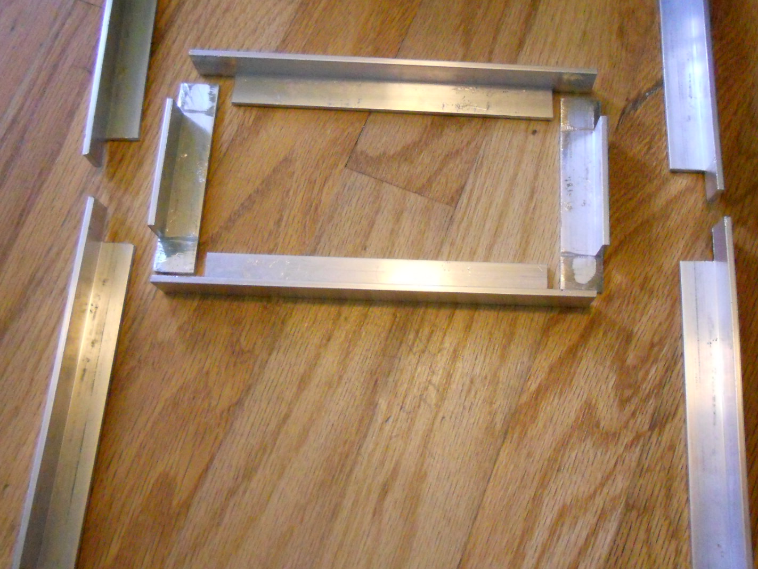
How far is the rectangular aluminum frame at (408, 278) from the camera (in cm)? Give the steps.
Edges: (156, 169), (607, 187)
Physical span ≈ 21.4 cm
Span in pixels = √((607 - 156)² + (187 - 169)²) = 451 px
Focal length ≈ 850 px
Depth = focal length × physical span / span in pixels = 850 × 21.4 / 451 = 40.3 cm
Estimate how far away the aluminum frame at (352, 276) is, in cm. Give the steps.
Edges: (156, 168), (608, 188)
Physical span ≈ 21.4 cm
Span in pixels = √((608 - 156)² + (188 - 168)²) = 452 px
Depth = focal length × physical span / span in pixels = 850 × 21.4 / 452 = 40.2 cm
